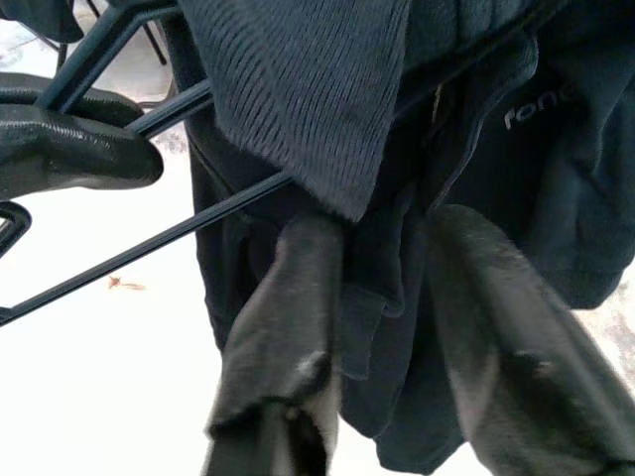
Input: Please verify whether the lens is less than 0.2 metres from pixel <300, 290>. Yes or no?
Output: Yes.
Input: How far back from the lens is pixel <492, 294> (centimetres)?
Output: Estimated at 6.2 centimetres.
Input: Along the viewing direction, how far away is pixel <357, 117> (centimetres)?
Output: 8.1 centimetres.
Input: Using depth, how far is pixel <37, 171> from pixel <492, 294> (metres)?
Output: Estimated: 0.120 metres.
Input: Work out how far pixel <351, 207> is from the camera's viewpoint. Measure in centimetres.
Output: Estimated at 8.8 centimetres.
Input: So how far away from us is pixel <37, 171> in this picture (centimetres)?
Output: Maybe 11.1 centimetres.
